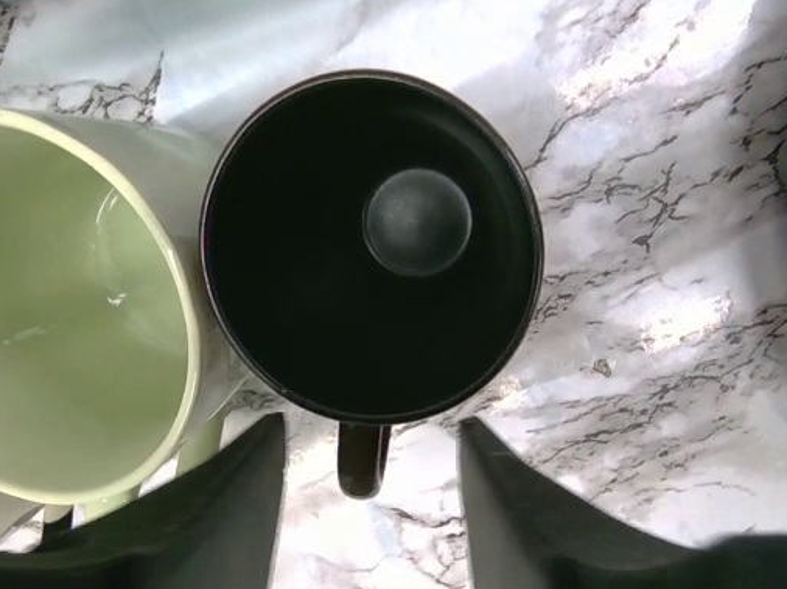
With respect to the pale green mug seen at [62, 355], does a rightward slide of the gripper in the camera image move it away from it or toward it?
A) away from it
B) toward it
A

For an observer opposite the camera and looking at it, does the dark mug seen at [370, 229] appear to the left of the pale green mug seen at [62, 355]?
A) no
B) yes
B

